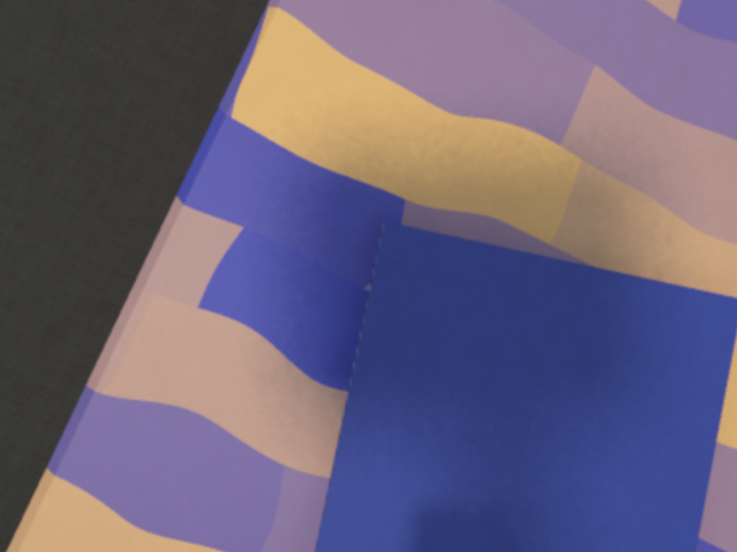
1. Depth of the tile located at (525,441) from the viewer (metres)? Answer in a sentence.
I'd say 0.133 m.
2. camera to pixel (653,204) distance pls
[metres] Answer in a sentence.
It's 0.138 m away.
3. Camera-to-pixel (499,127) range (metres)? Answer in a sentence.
The camera is 0.137 m from pixel (499,127).
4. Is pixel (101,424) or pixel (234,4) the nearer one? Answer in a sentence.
I'd say pixel (101,424).
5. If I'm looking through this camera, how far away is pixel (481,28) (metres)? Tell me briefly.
0.137 m or so.
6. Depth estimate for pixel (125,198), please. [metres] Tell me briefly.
0.772 m or so.
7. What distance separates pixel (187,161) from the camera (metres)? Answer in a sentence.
Its depth is about 0.777 m.
